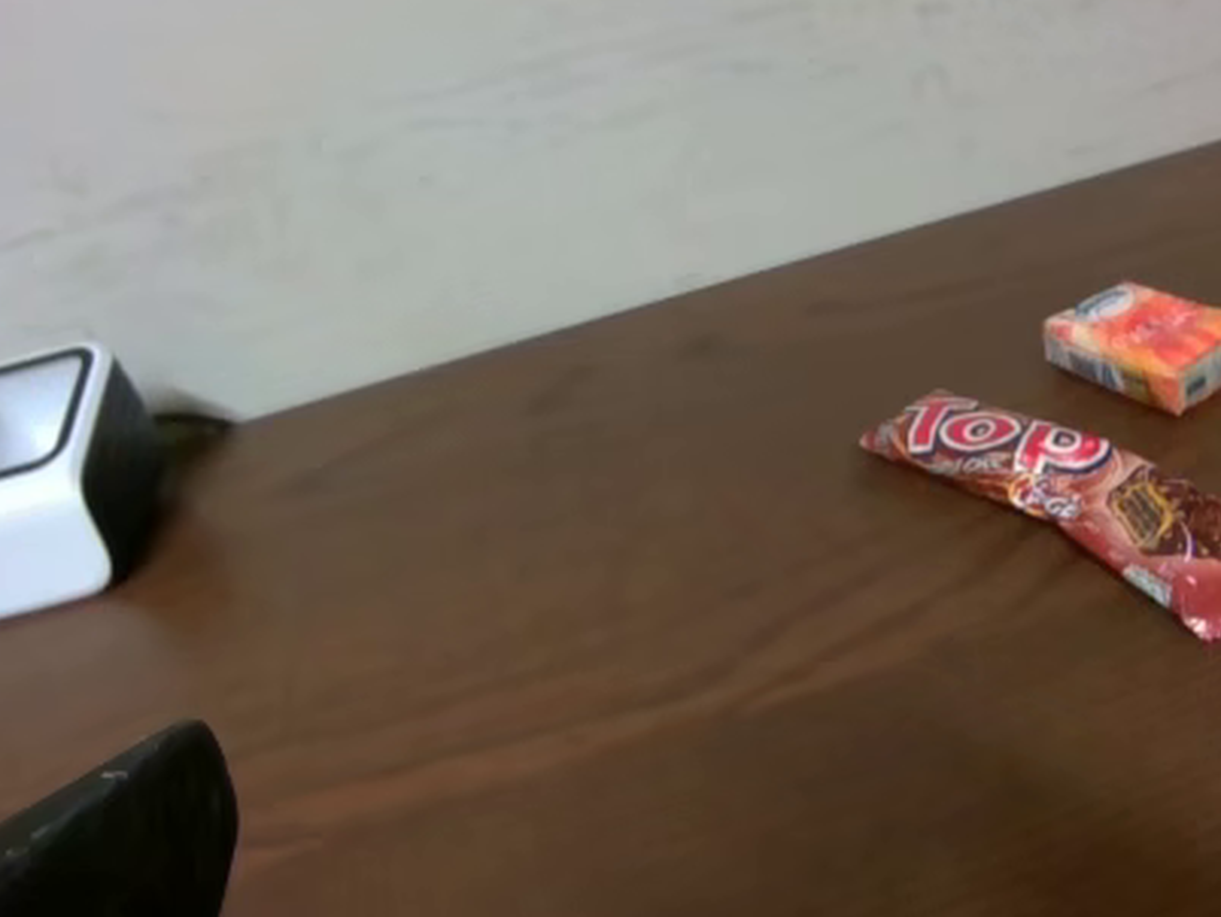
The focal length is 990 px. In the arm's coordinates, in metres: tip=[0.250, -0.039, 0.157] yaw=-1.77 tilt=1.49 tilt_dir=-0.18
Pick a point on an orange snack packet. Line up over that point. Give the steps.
Orange snack packet: pixel (1146, 341)
Spot straight below the gripper: below the picture
Gap right in the picture ~ 0.161 m
Gap up in the picture ~ 0.311 m
Picture right, in the arm's axes = (cos(yaw), sin(yaw)) = (cos(-1.77), sin(-1.77)) = (-0.198, -0.980)
Picture up, in the arm's axes = (-sin(yaw), cos(yaw)) = (0.980, -0.198)
Move = gap right * picture right + gap up * picture up = 0.161 * (-0.198, -0.980) + 0.311 * (0.980, -0.198) = (0.273, -0.219) m
Goal = tip + move = (0.250, -0.039) + (0.273, -0.219) = (0.523, -0.258) m
Distance to move = sqrt(0.273**2 + (-0.219)**2) = 0.350 m
Lined up before the move (within 0.02 m)? 0.350 >= 0.02, so no
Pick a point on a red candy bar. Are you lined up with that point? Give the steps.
Red candy bar: pixel (1207, 554)
Spot straight below the gripper: below the picture
Gap right in the picture ~ 0.134 m
Gap up in the picture ~ 0.189 m
Picture right, in the arm's axes = (cos(yaw), sin(yaw)) = (cos(-1.77), sin(-1.77)) = (-0.198, -0.980)
Picture up, in the arm's axes = (-sin(yaw), cos(yaw)) = (0.980, -0.198)
Move = gap right * picture right + gap up * picture up = 0.134 * (-0.198, -0.980) + 0.189 * (0.980, -0.198) = (0.159, -0.169) m
Goal = tip + move = (0.250, -0.039) + (0.159, -0.169) = (0.409, -0.208) m
Distance to move = sqrt(0.159**2 + (-0.169)**2) = 0.232 m
Lined up (within 0.02 m)? 0.232 >= 0.02, so no
